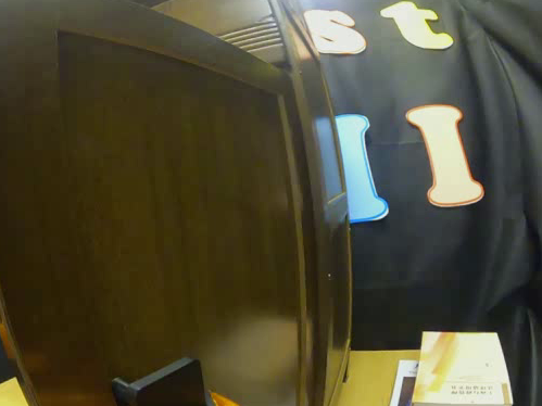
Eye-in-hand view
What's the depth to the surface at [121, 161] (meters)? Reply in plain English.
The z-distance from the camera to the surface at [121, 161] is 0.132 m.
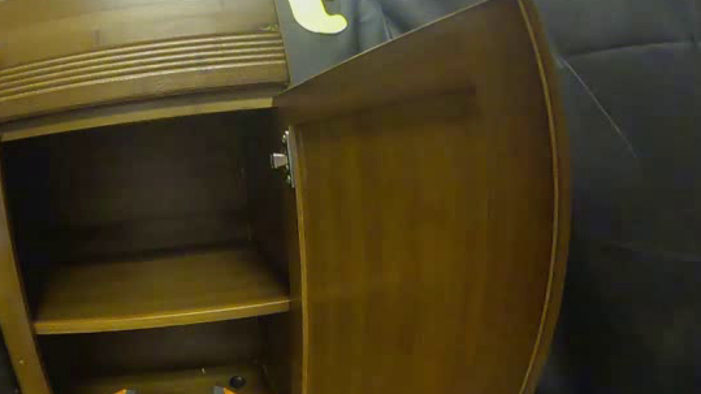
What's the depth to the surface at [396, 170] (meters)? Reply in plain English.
The z-distance from the camera to the surface at [396, 170] is 0.236 m.
